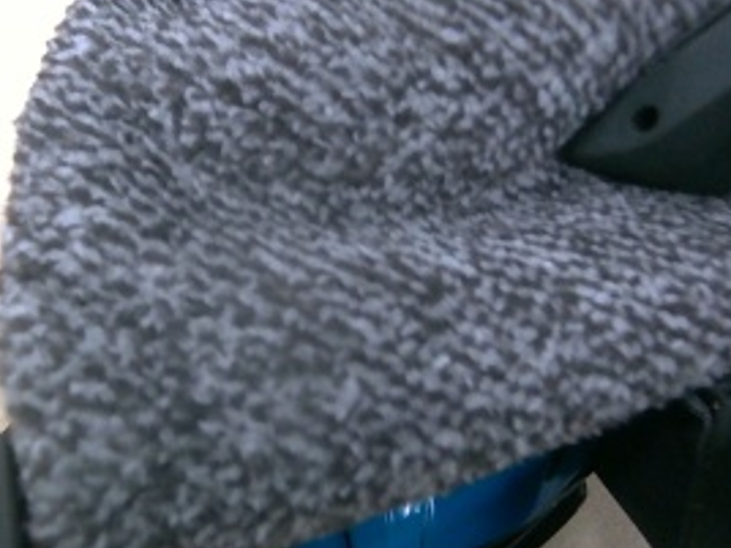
<question>How far away does pixel (x=606, y=91) sit from the point where this was shot? Tell me briefly.</question>
<answer>I'd say 6.6 centimeters.</answer>
<question>What's the as-the-crow-flies distance from pixel (x=525, y=470) to pixel (x=342, y=47)? Tell me briefly.</question>
<answer>About 6.0 centimeters.</answer>
<question>What's the depth to pixel (x=235, y=72)? Tell me briefly.</question>
<answer>Around 6.3 centimeters.</answer>
<question>Find the depth of pixel (x=276, y=178). Tell me briefly.</question>
<answer>I'd estimate 6.3 centimeters.</answer>
